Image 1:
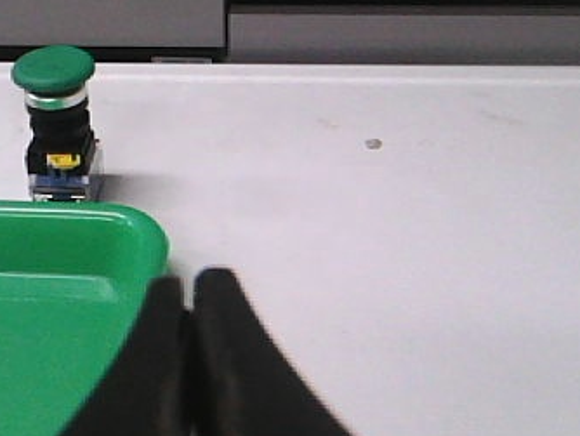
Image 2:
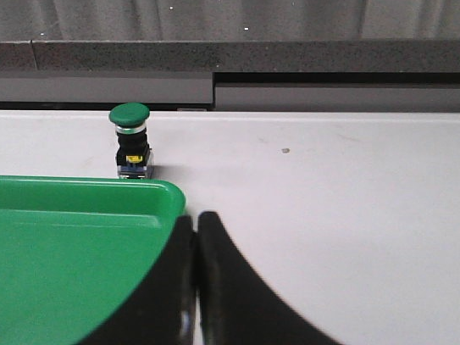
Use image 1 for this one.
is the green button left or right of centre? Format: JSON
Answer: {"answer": "left"}
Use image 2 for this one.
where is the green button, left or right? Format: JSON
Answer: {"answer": "left"}
